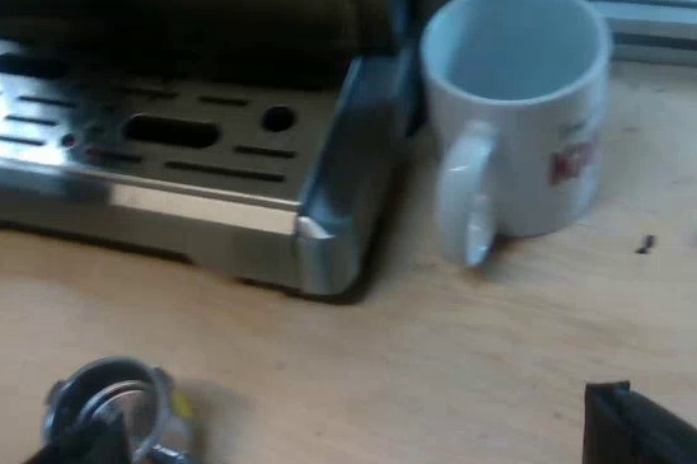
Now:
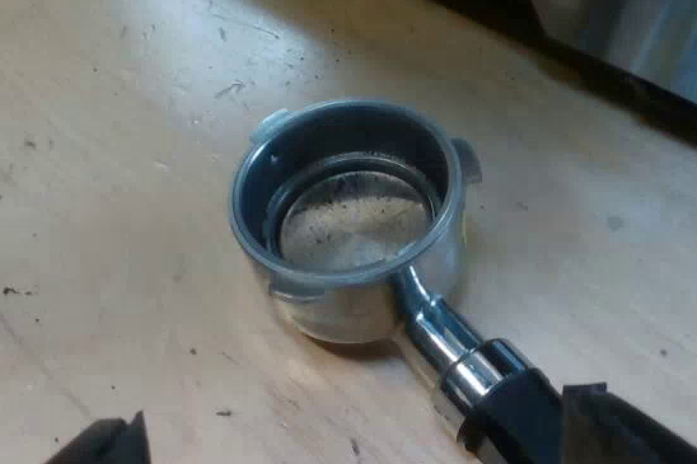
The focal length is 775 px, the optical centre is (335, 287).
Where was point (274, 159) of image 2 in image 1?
[67, 407]
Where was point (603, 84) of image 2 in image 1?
[256, 278]
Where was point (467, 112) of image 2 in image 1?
[183, 323]
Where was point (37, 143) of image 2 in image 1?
out of view
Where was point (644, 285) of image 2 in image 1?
[301, 396]
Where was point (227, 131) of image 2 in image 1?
[38, 388]
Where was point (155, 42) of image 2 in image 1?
out of view
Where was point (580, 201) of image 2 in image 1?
[258, 357]
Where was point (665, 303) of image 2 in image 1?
[314, 402]
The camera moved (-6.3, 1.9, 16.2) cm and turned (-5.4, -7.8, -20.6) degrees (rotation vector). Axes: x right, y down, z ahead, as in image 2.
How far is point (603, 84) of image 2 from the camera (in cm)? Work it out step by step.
Match in image 1: (256, 278)
Lens distortion: small
With the camera's turn undone = (256, 278) rotated by (5.4, 7.8, 20.6) degrees = (381, 198)
Shift in x = 381 - 603 = -222 px
Pixels from centre = 381 - 335 = 46 px
Depth = (focal length * move right - pixels from centre * move ahead) / shift = (775 * (-6.3) - 46 * 16.2) / (-222) = (-4882.5 - 745.2) / (-222) = -5627.7 / (-222) = 25.3 cm
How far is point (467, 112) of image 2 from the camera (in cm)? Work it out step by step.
Match in image 1: (183, 323)
Lens distortion: small
With the camera's turn undone = (183, 323) rotated by (5.4, 7.8, 20.6) degrees = (298, 215)
Shift in x = 298 - 467 = -169 px
Pixels from centre = 298 - 335 = -37 px
Depth = (focal length * move right - pixels from centre * move ahead) / shift = (775 * (-6.3) - (-37) * 16.2) / (-169) = (-4882.5 - (-599.4)) / (-169) = -4283.1 / (-169) = 25.3 cm
